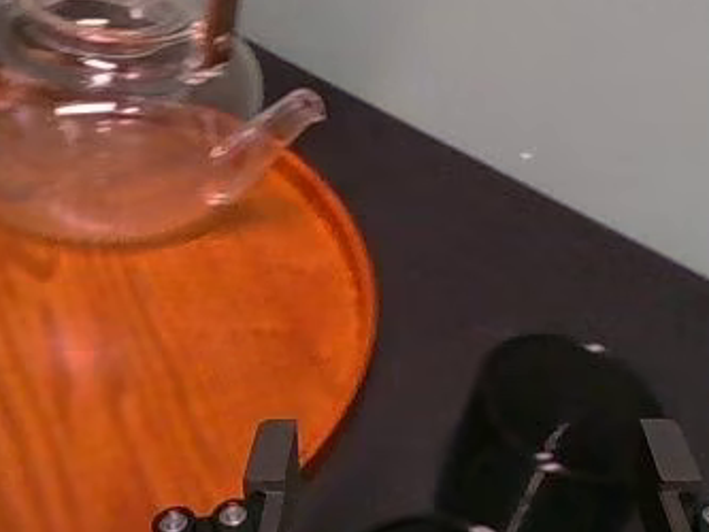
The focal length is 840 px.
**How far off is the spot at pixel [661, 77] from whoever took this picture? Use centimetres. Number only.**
45

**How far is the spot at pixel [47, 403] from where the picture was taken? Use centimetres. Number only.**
31

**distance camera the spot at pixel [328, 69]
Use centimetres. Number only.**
59

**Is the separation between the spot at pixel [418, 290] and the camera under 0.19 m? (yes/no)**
No

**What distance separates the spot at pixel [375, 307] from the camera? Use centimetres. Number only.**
39

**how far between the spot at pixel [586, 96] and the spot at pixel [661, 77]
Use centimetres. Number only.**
5

